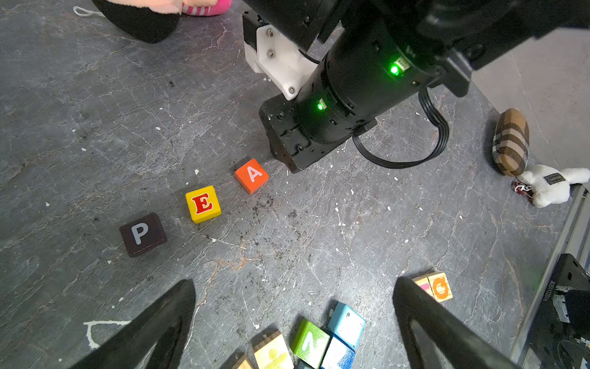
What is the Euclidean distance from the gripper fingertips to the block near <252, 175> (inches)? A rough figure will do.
7 inches

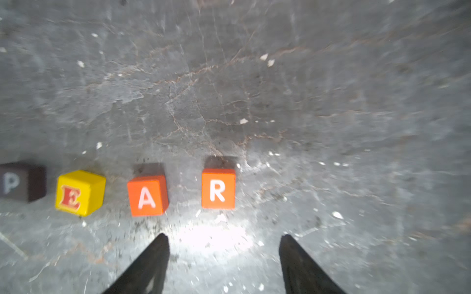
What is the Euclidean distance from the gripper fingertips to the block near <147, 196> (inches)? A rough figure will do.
3 inches

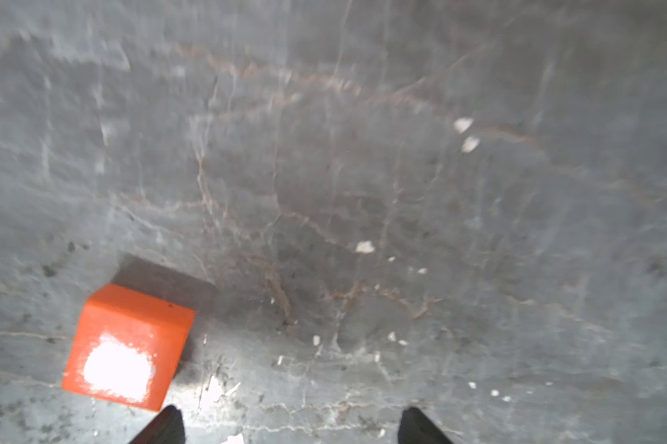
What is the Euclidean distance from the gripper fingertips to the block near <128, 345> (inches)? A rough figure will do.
2 inches

